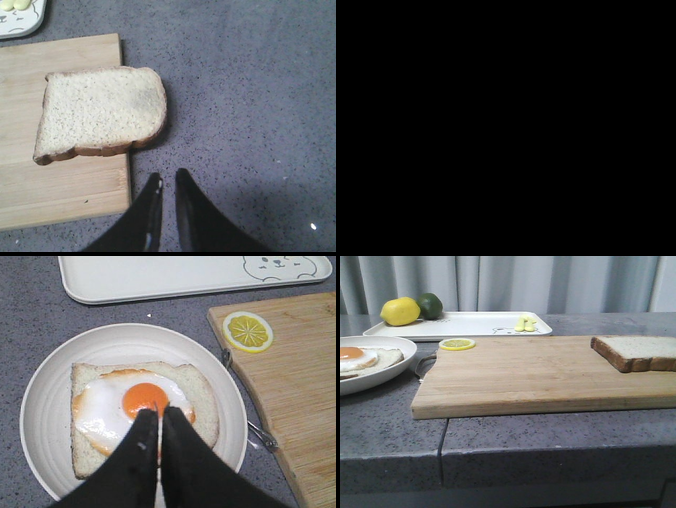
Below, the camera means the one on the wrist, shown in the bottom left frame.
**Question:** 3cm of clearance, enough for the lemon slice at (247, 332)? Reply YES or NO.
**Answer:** NO.

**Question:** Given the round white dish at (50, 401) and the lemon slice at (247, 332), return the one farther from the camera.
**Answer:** The lemon slice.

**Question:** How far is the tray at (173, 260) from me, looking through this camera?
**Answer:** 48.6cm.

